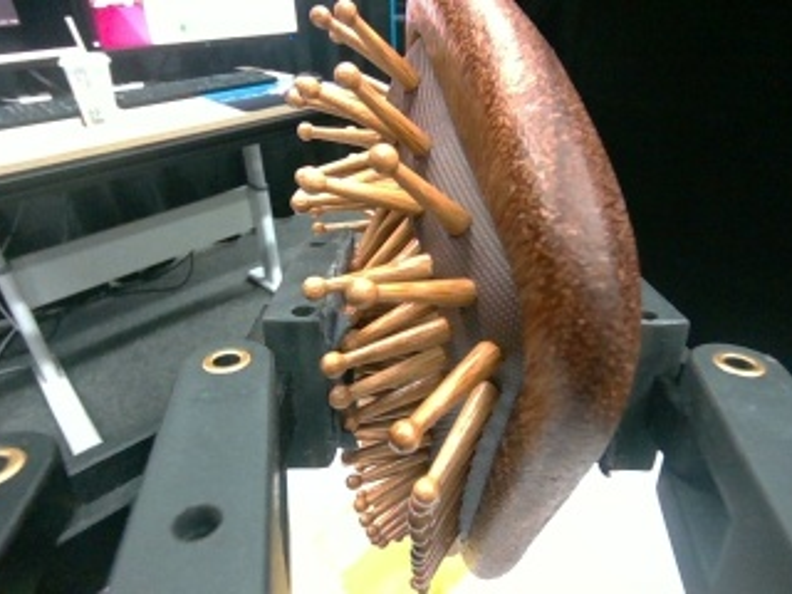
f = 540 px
Estimate the cup at [87, 65]'s real width, not how big it looks in the image. Answer in millimeters.
approximately 81 mm
What's the depth to the cup at [87, 65] in millimeters?
approximately 1057 mm
How much distance lies between the wooden hairbrush at [481, 365] and the cup at [87, 65], point to point in millimeters?
approximately 1271 mm
